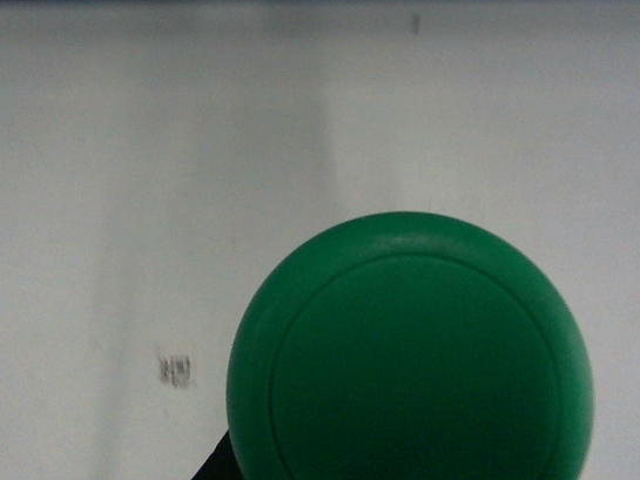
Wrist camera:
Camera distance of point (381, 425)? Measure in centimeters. approx. 6 centimeters
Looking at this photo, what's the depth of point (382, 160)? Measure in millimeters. approx. 245 millimeters
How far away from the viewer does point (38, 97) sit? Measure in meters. approx. 0.27 meters
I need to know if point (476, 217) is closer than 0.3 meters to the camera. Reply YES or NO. YES
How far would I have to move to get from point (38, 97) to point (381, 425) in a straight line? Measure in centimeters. approx. 29 centimeters
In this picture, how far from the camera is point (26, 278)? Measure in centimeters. approx. 22 centimeters
